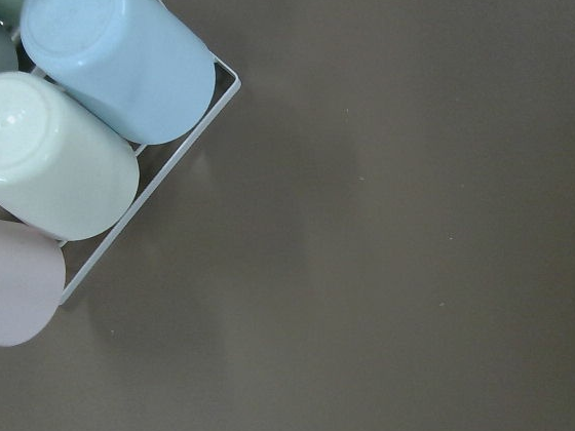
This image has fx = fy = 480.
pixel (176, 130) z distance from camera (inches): 11
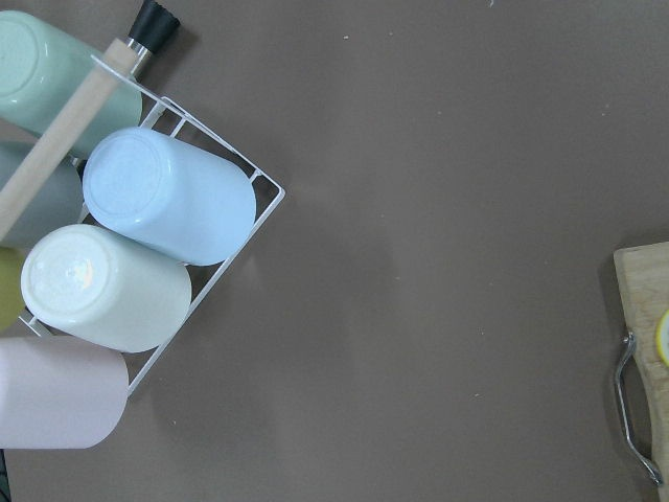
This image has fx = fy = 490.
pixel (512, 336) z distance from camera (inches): 15
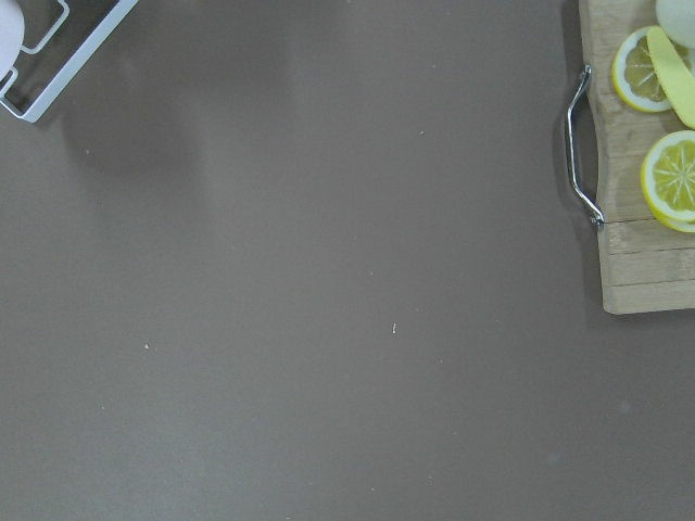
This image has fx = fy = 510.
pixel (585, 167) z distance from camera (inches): 15
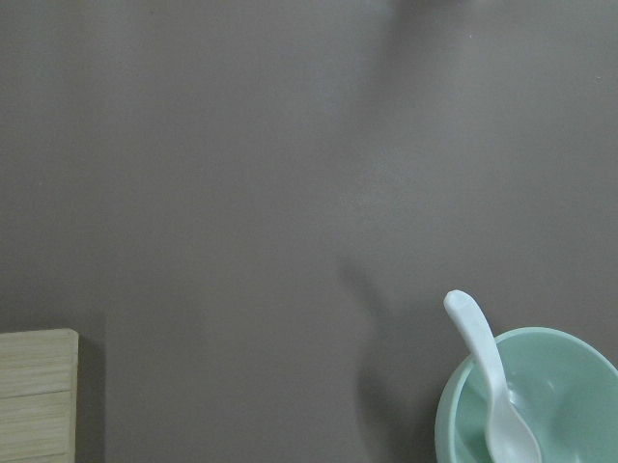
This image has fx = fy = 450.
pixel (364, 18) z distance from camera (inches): 16
